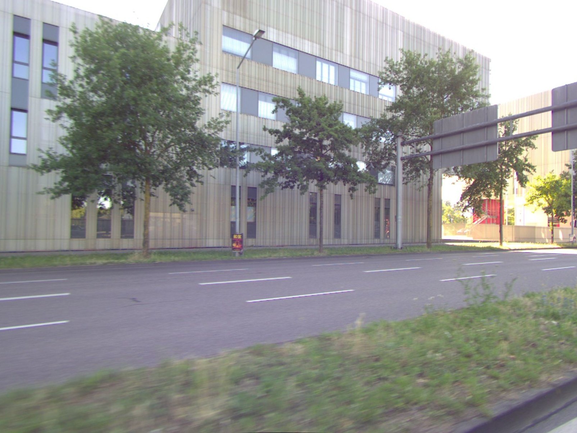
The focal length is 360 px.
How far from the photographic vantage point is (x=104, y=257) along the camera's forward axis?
15000 millimetres

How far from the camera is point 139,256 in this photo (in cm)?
1485

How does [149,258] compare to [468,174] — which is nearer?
[149,258]

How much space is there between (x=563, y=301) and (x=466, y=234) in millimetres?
38894

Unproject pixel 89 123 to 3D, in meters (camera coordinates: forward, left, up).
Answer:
(13.36, 7.51, 3.36)

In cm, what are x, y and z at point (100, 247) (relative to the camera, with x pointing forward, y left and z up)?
(2085, 1109, -174)

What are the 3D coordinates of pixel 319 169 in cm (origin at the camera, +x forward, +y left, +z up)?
(1976, -174, 253)

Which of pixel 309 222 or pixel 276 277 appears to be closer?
pixel 276 277

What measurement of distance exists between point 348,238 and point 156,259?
781 inches

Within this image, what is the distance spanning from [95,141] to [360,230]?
23.6 metres

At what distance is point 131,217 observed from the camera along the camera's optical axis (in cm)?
2186

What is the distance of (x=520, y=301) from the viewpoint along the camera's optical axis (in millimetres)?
5598

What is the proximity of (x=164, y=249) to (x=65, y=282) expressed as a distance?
971cm

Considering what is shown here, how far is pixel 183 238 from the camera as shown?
23.5 metres

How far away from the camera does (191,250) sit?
19.1 m

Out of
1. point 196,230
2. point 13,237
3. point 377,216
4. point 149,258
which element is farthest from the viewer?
point 377,216

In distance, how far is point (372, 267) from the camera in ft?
42.8

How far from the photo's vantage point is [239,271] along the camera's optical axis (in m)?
11.9

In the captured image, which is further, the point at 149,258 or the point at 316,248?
the point at 316,248

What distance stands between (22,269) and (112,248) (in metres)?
5.71

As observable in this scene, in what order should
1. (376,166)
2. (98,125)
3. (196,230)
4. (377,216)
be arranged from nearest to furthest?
1. (98,125)
2. (196,230)
3. (376,166)
4. (377,216)

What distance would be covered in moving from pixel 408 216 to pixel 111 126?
29.6m

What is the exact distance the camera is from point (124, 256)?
52.4 ft
